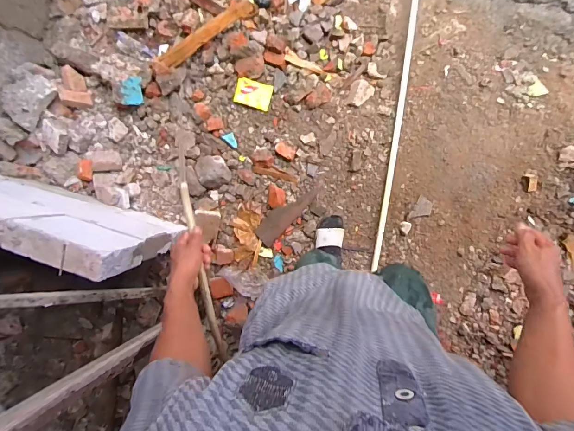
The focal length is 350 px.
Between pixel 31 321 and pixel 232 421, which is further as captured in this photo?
pixel 31 321

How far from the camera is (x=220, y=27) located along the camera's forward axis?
1335 mm

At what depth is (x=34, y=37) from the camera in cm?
139.1

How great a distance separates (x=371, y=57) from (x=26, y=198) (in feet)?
4.248

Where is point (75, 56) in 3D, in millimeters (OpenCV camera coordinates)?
(-863, -648, 1413)

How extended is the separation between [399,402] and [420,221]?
113.2 centimetres

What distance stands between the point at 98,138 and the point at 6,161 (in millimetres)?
355

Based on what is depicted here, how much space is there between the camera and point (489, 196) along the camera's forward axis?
4.132 feet

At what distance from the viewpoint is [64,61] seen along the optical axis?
139.3 centimetres

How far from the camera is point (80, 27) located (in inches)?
58.67

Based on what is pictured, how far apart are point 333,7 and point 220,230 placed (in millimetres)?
993

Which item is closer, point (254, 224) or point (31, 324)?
point (254, 224)

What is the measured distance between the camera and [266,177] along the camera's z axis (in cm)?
135.0

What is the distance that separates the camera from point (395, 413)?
0.230 meters

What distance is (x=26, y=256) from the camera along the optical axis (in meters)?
0.856

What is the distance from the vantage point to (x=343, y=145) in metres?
1.314

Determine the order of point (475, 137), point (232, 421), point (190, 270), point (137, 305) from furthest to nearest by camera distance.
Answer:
point (137, 305) > point (475, 137) > point (190, 270) > point (232, 421)

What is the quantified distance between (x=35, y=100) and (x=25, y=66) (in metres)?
0.156

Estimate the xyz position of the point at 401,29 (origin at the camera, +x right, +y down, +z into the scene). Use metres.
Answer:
(0.439, -0.712, 1.322)

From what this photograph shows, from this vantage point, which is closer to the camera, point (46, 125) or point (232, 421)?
point (232, 421)

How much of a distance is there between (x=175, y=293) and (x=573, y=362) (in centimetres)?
55.6

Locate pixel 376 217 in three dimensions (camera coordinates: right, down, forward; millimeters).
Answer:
(341, 9, 1317)

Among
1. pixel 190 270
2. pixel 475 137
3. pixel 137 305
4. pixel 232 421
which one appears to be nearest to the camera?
pixel 232 421
